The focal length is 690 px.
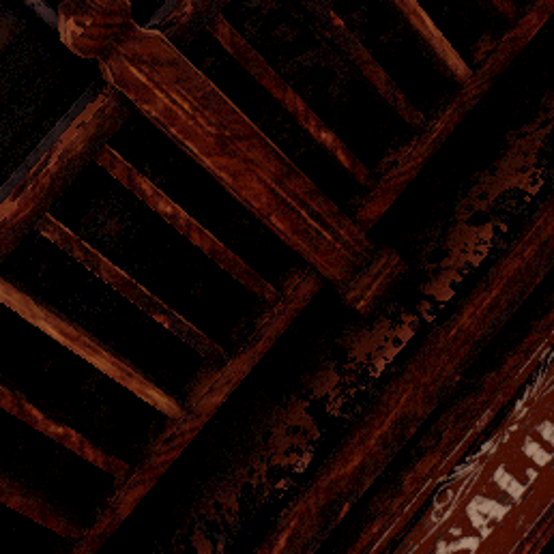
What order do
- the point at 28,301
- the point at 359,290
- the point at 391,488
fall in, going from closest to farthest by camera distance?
the point at 28,301, the point at 359,290, the point at 391,488

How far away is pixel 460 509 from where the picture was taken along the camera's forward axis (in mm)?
2219

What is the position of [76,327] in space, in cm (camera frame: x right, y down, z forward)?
(-49, 12, 165)

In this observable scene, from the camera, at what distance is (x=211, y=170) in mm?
1589

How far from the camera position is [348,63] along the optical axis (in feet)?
5.65

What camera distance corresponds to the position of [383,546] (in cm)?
213

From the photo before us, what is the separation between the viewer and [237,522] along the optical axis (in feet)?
6.13

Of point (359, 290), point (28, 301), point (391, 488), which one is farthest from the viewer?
point (391, 488)

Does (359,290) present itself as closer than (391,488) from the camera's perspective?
Yes

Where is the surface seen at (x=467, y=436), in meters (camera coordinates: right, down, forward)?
(0.50, 0.41, 2.12)

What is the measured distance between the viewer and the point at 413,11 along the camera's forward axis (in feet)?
5.60

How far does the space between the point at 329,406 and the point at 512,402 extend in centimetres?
59

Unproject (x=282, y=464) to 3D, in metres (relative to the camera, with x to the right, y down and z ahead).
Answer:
(0.00, 0.45, 1.87)

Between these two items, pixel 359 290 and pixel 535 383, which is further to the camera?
pixel 535 383

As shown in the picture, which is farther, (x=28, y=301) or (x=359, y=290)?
(x=359, y=290)

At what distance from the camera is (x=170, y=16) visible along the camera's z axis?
1472 millimetres

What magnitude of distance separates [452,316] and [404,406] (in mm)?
266

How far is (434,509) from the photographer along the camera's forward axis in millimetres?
2170

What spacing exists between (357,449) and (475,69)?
1.04 meters

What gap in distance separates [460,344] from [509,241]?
11.9 inches

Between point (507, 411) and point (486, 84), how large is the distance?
92 cm

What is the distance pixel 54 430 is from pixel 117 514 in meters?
0.30

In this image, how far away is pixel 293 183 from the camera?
5.56 feet
